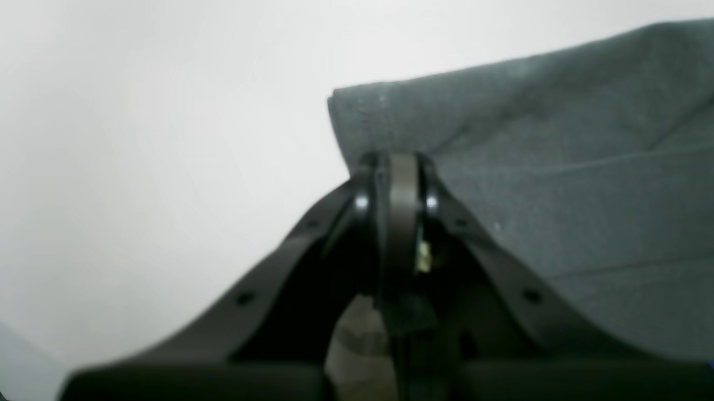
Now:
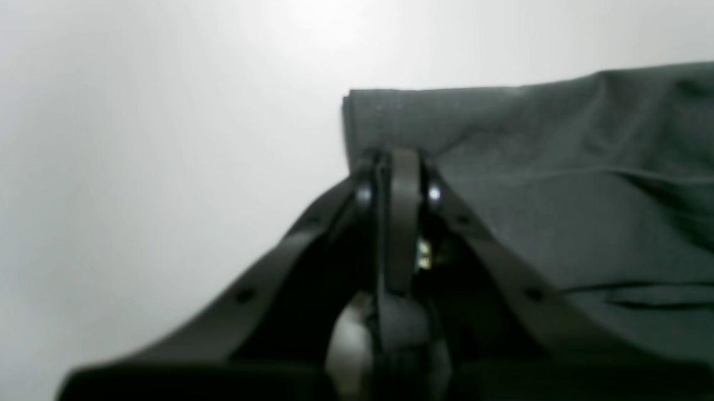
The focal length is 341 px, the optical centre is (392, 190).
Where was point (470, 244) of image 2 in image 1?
on the gripper
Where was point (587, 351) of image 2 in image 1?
on the gripper
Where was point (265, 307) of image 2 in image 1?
on the gripper
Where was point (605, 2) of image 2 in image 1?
out of view
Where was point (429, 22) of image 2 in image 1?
out of view
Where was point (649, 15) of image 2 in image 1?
out of view
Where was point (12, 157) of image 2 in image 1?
out of view
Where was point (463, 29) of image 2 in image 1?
out of view
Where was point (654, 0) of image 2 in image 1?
out of view
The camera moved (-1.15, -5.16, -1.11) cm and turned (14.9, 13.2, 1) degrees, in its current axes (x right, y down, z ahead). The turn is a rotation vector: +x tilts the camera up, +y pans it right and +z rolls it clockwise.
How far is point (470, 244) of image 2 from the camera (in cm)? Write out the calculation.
In image 1: it moves with the camera, so can't triangulate
Depth ≈ 7.9 cm
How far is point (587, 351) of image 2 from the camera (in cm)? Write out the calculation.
In image 1: it moves with the camera, so can't triangulate
Depth ≈ 5.2 cm
